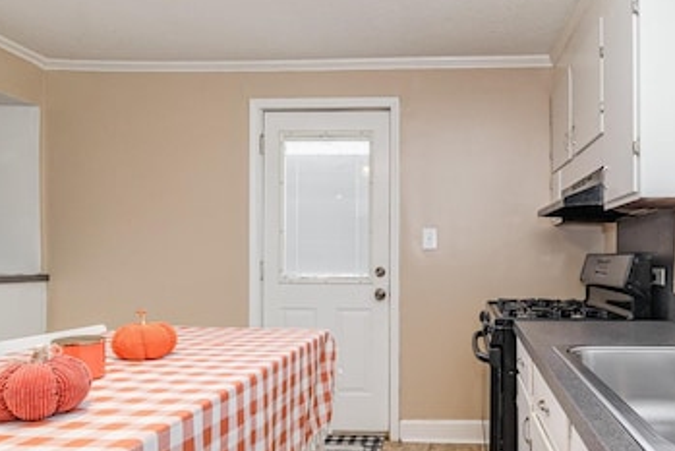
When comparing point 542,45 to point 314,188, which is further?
point 314,188

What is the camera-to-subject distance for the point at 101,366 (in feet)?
4.45

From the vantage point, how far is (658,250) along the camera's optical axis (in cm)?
206

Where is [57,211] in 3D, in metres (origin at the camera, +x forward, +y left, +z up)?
(3.89, 1.79, 0.08)

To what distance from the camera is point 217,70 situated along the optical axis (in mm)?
3646

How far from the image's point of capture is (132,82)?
379 cm

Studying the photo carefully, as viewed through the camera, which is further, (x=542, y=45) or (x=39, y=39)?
(x=39, y=39)

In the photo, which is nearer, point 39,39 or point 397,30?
point 397,30

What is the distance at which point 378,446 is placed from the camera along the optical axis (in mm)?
3156

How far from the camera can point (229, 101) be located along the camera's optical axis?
3.63 m

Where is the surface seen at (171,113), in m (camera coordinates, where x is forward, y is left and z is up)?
(3.72, 1.03, 0.72)

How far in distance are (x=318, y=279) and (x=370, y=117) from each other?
1107 mm

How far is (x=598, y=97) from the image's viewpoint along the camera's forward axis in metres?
2.01

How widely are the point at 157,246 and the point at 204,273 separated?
36 centimetres

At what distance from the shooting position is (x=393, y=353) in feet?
10.8

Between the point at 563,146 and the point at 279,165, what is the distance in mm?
1820

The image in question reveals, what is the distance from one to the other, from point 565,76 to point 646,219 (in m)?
0.90

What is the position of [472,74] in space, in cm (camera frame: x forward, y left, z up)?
(321, -87, 95)

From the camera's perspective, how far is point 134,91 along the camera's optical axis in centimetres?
378

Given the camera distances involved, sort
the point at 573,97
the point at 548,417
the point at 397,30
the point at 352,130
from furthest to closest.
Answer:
the point at 352,130
the point at 397,30
the point at 573,97
the point at 548,417

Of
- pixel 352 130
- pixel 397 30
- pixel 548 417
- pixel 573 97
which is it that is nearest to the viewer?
pixel 548 417

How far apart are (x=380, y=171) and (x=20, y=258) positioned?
2.41 meters

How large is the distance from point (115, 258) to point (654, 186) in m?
3.35
